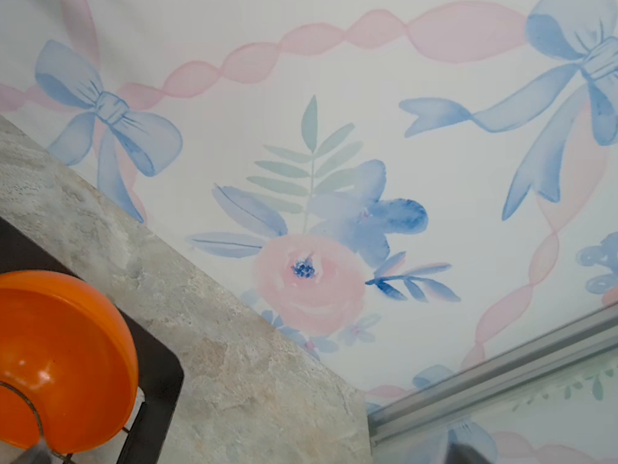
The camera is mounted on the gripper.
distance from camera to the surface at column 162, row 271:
404mm.
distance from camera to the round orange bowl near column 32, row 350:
218mm.
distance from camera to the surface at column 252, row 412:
403mm.
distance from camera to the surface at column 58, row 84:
345mm.
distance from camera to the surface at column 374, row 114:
371mm.
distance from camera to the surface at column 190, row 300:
415mm.
